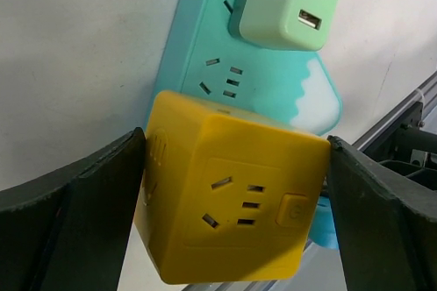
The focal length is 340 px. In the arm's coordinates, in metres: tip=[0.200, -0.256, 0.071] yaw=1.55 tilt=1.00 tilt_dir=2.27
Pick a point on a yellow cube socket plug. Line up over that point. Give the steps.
Yellow cube socket plug: at (230, 191)
Going straight down, the gripper lands at: (236, 141)
Error right in the picture: about -0.027 m
Error up in the picture: about -0.003 m
Picture right, in the arm's axes = (cos(yaw), sin(yaw)) = (cos(1.55), sin(1.55)) = (0.021, 1.000)
Picture up, in the arm's axes = (-sin(yaw), cos(yaw)) = (-1.000, 0.021)
Move = error right * picture right + error up * picture up = -0.027 * (0.021, 1.000) + (-0.003) * (-1.000, 0.021) = (0.002, -0.027) m
Goal = tip + move = (0.200, -0.256) + (0.002, -0.027) = (0.202, -0.283) m
Distance to move = sqrt(0.002^2 + (-0.027)^2) = 0.027 m
Lined up before the move (within 0.02 m)? 0.027 >= 0.02, so no
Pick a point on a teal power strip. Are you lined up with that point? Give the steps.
Teal power strip: at (208, 55)
Going straight down, the gripper lands at: (236, 141)
Error right in the picture: about 0.010 m (measured in the arm's xy plane; from this camera angle, the point appears left of the landing spot)
Error up in the picture: about 0.033 m
Picture right, in the arm's axes = (cos(yaw), sin(yaw)) = (cos(1.55), sin(1.55)) = (0.021, 1.000)
Picture up, in the arm's axes = (-sin(yaw), cos(yaw)) = (-1.000, 0.021)
Move = error right * picture right + error up * picture up = 0.010 * (0.021, 1.000) + 0.033 * (-1.000, 0.021) = (-0.033, 0.011) m
Goal = tip + move = (0.200, -0.256) + (-0.033, 0.011) = (0.167, -0.245) m
Distance to move = sqrt((-0.033)^2 + 0.011^2) = 0.035 m
Lined up (within 0.02 m)? 0.035 >= 0.02, so no
